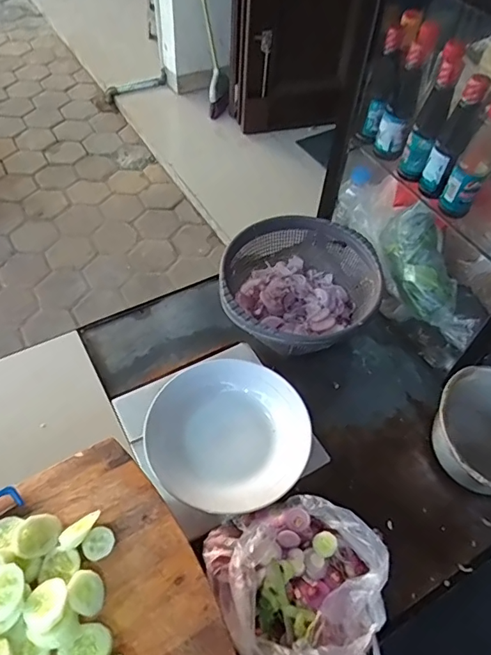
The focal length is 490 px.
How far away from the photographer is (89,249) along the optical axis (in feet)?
7.172

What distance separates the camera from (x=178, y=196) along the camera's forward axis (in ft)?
8.212

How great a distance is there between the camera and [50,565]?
1.509 feet

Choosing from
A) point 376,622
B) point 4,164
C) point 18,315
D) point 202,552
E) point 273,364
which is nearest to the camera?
point 376,622

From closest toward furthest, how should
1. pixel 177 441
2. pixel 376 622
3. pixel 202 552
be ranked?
pixel 376 622, pixel 202 552, pixel 177 441

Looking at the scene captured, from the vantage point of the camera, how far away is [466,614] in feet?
4.412

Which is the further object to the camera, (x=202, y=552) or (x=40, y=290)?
(x=40, y=290)

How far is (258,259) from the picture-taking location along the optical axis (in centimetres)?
87.6

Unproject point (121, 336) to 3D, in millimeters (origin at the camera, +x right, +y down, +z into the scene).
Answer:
(-206, 15, 816)

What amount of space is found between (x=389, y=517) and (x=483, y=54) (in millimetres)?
762

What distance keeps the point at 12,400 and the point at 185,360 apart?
267 millimetres

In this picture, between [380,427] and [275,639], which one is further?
[380,427]

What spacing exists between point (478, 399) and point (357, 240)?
307mm

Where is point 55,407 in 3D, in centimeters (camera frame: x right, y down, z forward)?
(-28.0, 11.7, 72.5)

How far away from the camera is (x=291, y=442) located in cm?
68.7

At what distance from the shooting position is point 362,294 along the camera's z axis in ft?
2.737

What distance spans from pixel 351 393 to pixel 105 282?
1.528m

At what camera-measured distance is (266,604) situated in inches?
21.65

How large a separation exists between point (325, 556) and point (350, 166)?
589 millimetres

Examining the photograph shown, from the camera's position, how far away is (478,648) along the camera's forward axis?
4.344 feet

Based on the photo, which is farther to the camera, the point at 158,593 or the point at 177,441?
the point at 177,441

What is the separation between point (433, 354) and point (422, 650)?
3.288 feet

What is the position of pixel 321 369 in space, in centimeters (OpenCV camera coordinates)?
(12.0, 6.6, 78.0)
